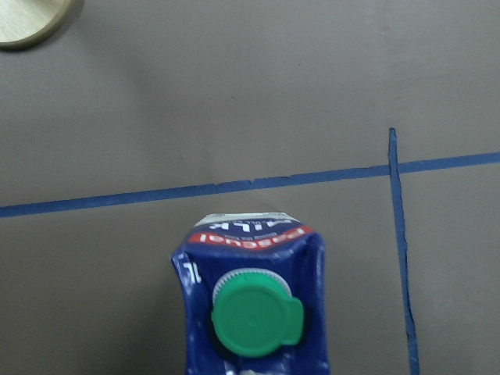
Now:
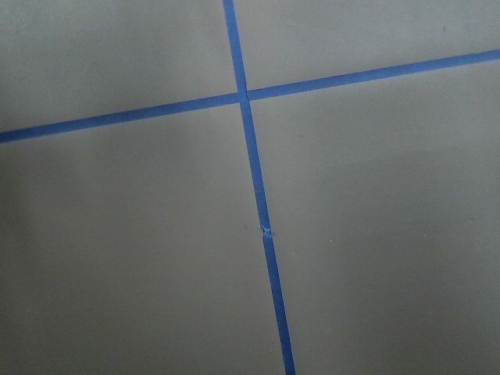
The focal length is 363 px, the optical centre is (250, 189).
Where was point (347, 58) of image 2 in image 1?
[75, 181]
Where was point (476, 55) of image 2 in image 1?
[215, 186]
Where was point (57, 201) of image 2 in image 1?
out of view
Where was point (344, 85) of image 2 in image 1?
[71, 210]
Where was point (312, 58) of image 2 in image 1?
[38, 179]
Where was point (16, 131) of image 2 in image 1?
out of view
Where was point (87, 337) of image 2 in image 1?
out of view
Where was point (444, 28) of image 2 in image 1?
[182, 156]
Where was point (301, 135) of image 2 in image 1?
[21, 260]
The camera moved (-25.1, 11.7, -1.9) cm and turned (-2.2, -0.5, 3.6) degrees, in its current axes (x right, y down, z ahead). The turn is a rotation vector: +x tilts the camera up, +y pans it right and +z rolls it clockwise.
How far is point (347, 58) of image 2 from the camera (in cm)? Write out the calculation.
Match in image 1: (75, 181)
Lens distortion: small
Corrected for the turn = (75, 181) rotated by (2.2, 0.5, -3.6) degrees = (78, 178)
Disparity in x = 78 - 347 = -269 px
Pixels from centre = 78 - 250 = -172 px
Depth = (focal length * move right - pixels from centre * move ahead) / disparity = (363 * (-25.1) - (-172) * (-1.9)) / (-269) = (-9111.3 - 326.8) / (-269) = -9438.1 / (-269) = 35.1 cm
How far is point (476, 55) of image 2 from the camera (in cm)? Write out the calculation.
Match in image 1: (215, 186)
Lens distortion: small
Corrected for the turn = (215, 186) rotated by (2.2, 0.5, -3.6) degrees = (218, 174)
Disparity in x = 218 - 476 = -258 px
Pixels from centre = 218 - 250 = -32 px
Depth = (focal length * move right - pixels from centre * move ahead) / disparity = (363 * (-25.1) - (-32) * (-1.9)) / (-258) = (-9111.3 - 60.8) / (-258) = -9172.1 / (-258) = 35.6 cm
